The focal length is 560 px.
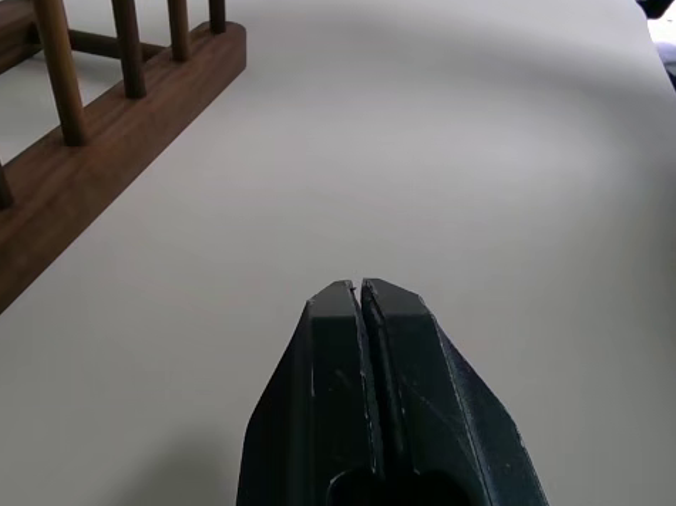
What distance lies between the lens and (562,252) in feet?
0.609

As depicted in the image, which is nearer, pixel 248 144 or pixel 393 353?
pixel 393 353

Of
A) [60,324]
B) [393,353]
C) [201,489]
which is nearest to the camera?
[393,353]

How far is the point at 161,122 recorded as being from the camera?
20.2 centimetres

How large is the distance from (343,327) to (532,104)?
0.226 meters

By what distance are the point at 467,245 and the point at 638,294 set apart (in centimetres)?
5.3

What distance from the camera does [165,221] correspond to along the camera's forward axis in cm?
17.6

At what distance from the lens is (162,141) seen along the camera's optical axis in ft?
0.672

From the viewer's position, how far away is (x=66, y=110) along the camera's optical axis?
163mm

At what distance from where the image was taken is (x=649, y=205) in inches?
8.46

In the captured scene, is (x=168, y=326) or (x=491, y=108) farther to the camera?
(x=491, y=108)

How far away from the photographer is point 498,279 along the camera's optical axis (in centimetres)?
17.1

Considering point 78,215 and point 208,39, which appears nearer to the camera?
point 78,215

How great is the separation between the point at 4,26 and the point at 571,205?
25.3cm

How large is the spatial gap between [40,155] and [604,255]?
0.595 ft

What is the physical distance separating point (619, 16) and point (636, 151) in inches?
7.58

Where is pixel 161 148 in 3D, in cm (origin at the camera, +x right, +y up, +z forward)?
(-6.6, 3.9, 20.5)

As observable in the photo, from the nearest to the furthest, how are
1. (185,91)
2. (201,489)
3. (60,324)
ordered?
(201,489) → (60,324) → (185,91)

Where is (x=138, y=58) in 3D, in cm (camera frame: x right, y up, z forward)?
(-7.0, 6.8, 19.1)

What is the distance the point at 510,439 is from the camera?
0.215ft

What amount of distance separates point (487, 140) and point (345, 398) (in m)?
0.192

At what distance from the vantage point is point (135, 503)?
10.6 cm

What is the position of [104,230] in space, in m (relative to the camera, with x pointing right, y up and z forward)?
(-0.072, 0.007, 0.169)
